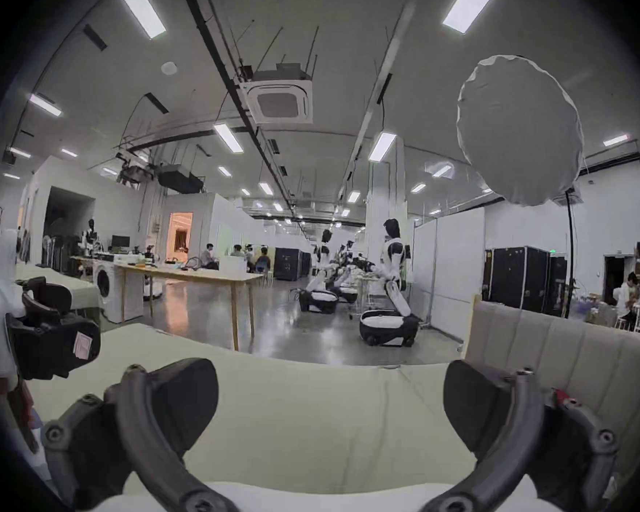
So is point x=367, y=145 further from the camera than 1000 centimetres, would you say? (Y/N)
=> N.
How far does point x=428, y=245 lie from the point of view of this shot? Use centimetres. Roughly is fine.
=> 323 centimetres.
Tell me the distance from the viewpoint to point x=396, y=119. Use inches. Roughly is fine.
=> 188 inches.
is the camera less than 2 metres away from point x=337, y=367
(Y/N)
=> Y.
